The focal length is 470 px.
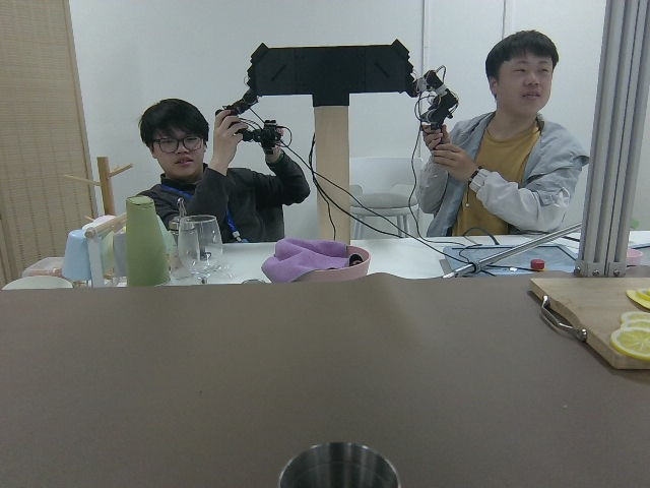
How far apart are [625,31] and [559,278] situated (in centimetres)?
35.7

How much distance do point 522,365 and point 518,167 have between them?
106.4 cm

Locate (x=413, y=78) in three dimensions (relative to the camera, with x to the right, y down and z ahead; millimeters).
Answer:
(239, -454, 1278)

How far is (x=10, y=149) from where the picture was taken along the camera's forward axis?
1.792m

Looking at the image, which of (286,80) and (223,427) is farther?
(286,80)

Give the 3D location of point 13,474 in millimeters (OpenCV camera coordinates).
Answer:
(-236, 172, 354)

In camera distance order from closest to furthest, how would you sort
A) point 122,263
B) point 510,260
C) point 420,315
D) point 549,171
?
point 420,315
point 122,263
point 510,260
point 549,171

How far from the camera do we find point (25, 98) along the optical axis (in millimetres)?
1817

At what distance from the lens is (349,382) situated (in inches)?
18.42

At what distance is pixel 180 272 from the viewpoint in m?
0.852

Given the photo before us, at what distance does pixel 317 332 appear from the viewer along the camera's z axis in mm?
580

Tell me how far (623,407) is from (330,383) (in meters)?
0.263

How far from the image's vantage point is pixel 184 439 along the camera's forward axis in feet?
1.279

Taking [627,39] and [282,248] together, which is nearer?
[627,39]

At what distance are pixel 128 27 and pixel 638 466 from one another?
2.662 m

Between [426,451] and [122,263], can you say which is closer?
[426,451]

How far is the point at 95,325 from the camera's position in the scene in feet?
2.023

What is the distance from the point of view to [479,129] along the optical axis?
1484 millimetres

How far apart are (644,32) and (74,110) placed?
202.4 cm

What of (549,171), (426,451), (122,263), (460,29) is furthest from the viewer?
(460,29)

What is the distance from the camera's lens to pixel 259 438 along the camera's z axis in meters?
0.389

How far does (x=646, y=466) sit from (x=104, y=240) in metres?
0.882

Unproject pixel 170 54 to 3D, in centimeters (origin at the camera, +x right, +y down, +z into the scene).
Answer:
(-78.8, -97.6, 239.4)
